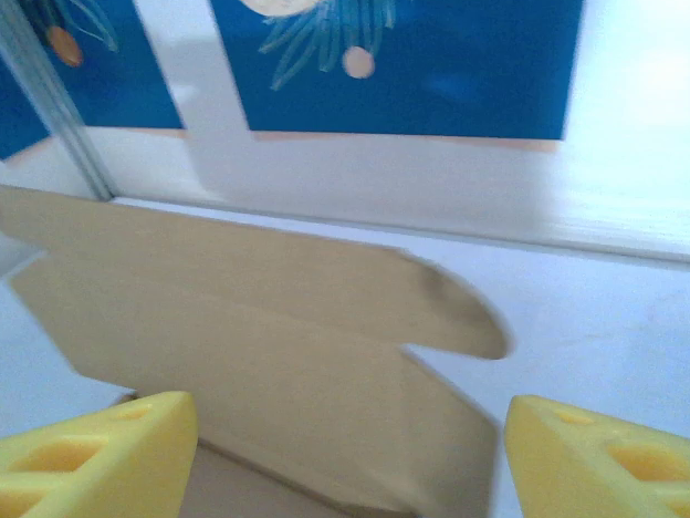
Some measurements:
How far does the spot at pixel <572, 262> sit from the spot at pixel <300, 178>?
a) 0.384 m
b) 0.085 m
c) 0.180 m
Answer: a
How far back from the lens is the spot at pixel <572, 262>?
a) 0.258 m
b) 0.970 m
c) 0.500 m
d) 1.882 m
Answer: c
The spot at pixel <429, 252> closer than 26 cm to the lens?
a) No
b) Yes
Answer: a
